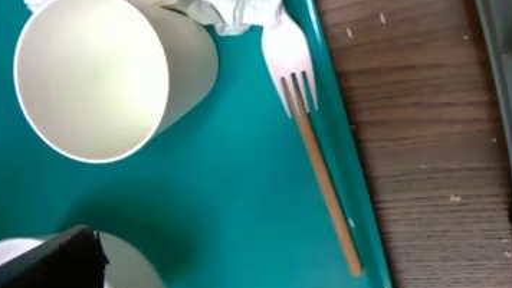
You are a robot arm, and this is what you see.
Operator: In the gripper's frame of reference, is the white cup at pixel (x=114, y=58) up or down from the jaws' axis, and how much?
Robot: down by 2.4 centimeters
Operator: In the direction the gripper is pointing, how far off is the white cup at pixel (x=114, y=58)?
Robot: 16.9 centimeters
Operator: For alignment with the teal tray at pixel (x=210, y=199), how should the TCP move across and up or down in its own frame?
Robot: left by 7.0 centimeters and down by 11.8 centimeters
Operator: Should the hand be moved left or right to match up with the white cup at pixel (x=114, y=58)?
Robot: left
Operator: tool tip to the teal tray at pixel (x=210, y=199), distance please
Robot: 21.4 centimeters
